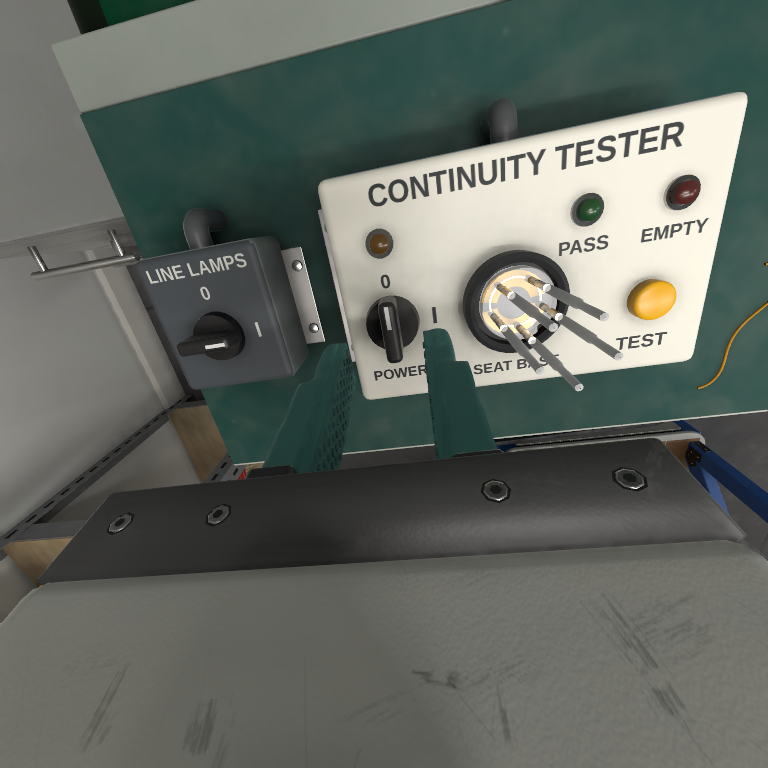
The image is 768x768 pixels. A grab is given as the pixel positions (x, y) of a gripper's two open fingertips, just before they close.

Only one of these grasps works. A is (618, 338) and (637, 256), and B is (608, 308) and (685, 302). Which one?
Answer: B

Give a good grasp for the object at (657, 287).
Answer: [[624, 335], [673, 258]]

